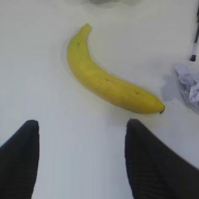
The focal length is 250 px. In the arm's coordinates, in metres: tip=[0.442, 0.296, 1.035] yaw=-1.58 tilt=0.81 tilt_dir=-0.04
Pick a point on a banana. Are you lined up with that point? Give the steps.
Banana: pixel (110, 81)
Where the gripper would land if it went straight down: (74, 172)
Error right in the image ≈ 0.052 m
Error up in the image ≈ 0.126 m
Image right, in the arm's axes = (cos(yaw), sin(yaw)) = (cos(-1.58), sin(-1.58)) = (-0.009, -1.000)
Image up, in the arm's axes = (-sin(yaw), cos(yaw)) = (1.000, -0.009)
Move = error right × image right + error up × image up = 0.052 × (-0.009, -1.000) + 0.126 × (1.000, -0.009) = (0.126, -0.053) m
Goal = tip + move = (0.442, 0.296) + (0.126, -0.053) = (0.568, 0.243) m
Distance to move = √(0.126² + (-0.053)²) = 0.137 m
Lined up (within 0.02 m)? 0.137 ≥ 0.02, so no
